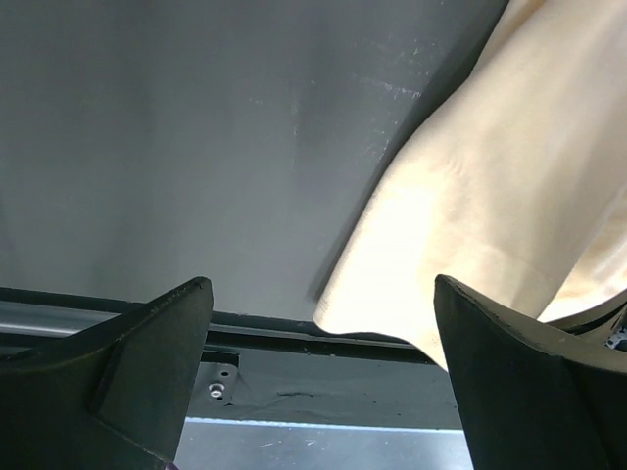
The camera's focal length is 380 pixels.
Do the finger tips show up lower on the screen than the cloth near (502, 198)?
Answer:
Yep.
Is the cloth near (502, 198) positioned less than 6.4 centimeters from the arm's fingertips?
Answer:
Nope.
